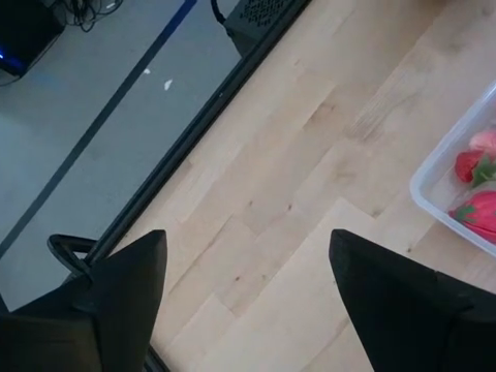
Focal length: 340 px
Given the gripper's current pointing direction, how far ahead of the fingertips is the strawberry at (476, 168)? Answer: 0.21 meters or so.
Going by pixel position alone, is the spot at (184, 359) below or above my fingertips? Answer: The spot at (184, 359) appears below the fingertips in the picture.
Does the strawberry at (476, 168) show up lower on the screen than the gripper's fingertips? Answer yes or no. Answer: No.
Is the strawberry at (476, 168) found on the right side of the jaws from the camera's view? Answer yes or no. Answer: yes
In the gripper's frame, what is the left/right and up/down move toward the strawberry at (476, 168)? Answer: It's 0.24 meters right and 0.04 meters down.
